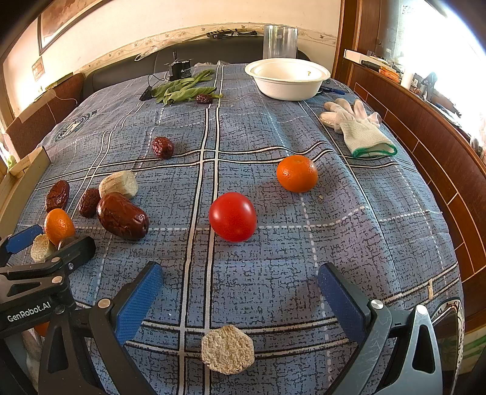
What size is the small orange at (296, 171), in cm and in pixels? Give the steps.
True span ≈ 3.1 cm
Edge pixels: (288, 156), (306, 191)
Apparent span = √((306 - 288)² + (191 - 156)²) = 39 px
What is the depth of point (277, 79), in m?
0.221
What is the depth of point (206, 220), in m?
0.135
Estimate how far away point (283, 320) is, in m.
0.093
